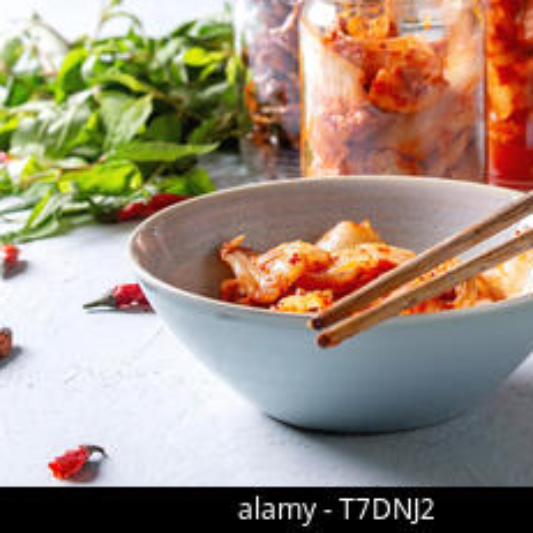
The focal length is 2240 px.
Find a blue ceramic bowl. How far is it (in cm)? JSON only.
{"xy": [379, 356], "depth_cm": 88.1}
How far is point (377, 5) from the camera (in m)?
1.121
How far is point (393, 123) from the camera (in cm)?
109.9
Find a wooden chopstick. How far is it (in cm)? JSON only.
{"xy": [494, 220], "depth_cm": 92.2}
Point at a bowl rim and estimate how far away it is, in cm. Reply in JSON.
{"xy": [400, 319], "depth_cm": 87.6}
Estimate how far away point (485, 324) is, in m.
0.884
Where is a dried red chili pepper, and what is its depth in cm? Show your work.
Pixel: (148, 206)
Opposite edges: (116, 218), (183, 194)
Apparent size = √((183 - 116)² + (218 - 194)²) = 71 px
Physical size ≈ 3.7 cm
Distance from the camera = focal length · physical size / apparent size = 2240 · 3.7 / 71 = 116.7 cm
